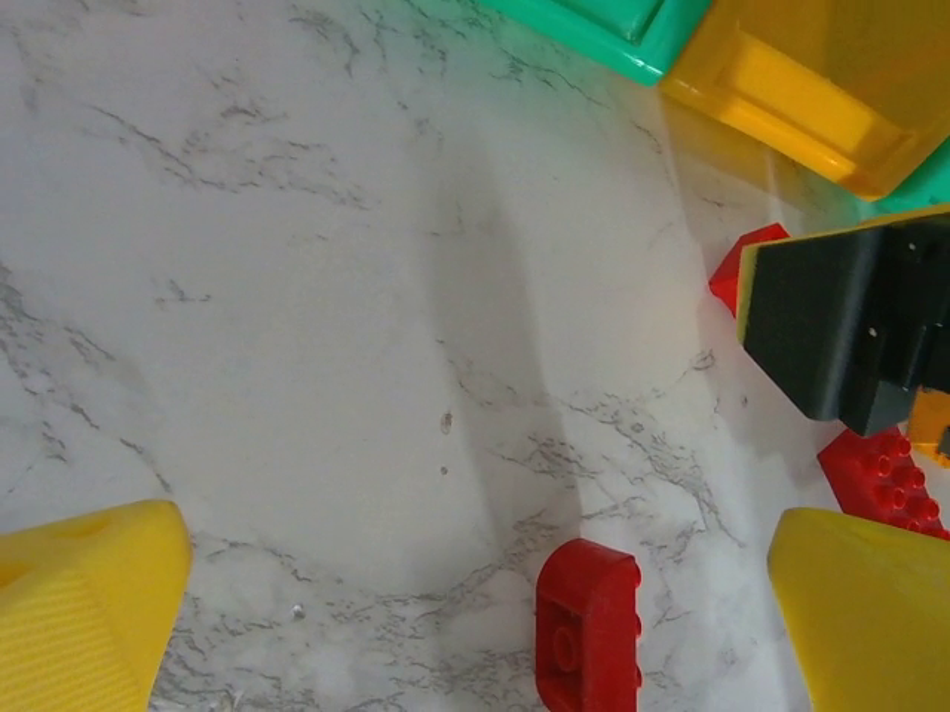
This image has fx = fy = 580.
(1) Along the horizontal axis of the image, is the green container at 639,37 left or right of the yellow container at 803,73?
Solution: left
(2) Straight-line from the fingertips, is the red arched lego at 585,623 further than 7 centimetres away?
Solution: yes
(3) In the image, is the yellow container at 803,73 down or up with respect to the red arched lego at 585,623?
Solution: up
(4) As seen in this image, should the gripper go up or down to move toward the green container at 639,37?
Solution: up
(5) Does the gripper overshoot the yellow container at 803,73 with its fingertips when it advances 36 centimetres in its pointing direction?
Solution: yes
